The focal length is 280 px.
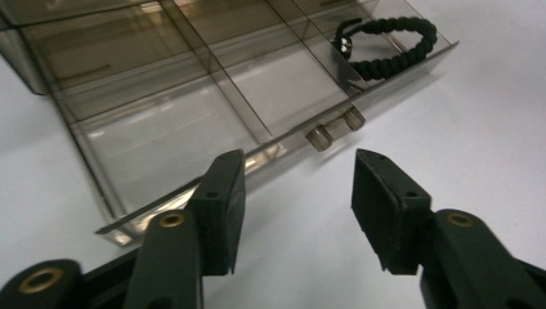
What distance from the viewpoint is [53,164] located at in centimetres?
12.6

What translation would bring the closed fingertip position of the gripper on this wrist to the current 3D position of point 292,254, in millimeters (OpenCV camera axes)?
(0, 39, 16)

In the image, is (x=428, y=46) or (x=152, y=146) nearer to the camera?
(x=152, y=146)

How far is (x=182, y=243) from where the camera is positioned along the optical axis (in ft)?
0.194

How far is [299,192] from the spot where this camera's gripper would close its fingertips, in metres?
0.033

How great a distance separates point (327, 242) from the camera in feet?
0.444

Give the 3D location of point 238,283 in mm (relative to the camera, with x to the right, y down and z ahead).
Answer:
(-15, 55, 119)

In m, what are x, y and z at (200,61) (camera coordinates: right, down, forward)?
(-0.045, -0.057, 0.170)

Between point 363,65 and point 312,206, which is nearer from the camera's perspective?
point 312,206

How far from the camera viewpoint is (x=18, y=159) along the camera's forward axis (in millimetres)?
124

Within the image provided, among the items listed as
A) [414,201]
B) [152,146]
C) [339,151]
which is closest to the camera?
[414,201]

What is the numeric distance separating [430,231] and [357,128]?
0.093 m

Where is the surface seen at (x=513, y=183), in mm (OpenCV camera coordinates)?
(154, 18, 178)

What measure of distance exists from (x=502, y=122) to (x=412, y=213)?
0.637ft

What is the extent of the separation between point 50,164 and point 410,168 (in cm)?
18.7

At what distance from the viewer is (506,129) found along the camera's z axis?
0.201m

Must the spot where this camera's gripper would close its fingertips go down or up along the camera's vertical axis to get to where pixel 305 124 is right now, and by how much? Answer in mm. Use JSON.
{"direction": "up", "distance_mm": 22}

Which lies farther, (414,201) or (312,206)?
(312,206)

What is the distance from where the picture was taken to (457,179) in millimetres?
170

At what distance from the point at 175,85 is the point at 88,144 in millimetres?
54

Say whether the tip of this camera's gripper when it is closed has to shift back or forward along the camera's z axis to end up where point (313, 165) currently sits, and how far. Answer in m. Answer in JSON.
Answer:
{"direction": "forward", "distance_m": 0.040}

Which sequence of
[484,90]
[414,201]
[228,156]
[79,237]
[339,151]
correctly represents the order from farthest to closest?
[484,90] → [339,151] → [79,237] → [228,156] → [414,201]

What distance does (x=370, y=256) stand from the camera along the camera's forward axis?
5.37 inches

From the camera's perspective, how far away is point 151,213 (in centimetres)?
8.8

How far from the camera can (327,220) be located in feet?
0.461

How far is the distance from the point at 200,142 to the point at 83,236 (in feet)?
0.214

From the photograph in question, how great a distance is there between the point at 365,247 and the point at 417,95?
4.73 inches
